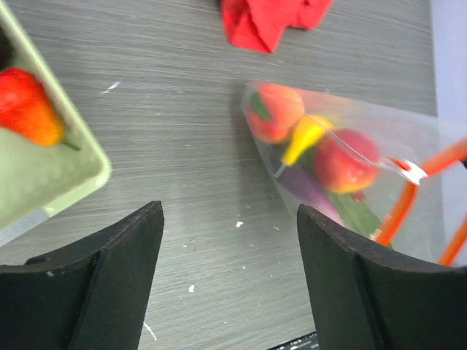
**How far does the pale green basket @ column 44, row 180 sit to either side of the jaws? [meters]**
0.200 meters left.

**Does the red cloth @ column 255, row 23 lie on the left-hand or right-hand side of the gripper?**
Right.

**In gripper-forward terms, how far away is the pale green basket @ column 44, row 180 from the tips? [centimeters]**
10.6 centimeters.

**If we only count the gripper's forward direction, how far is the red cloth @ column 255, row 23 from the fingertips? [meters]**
0.324 meters.

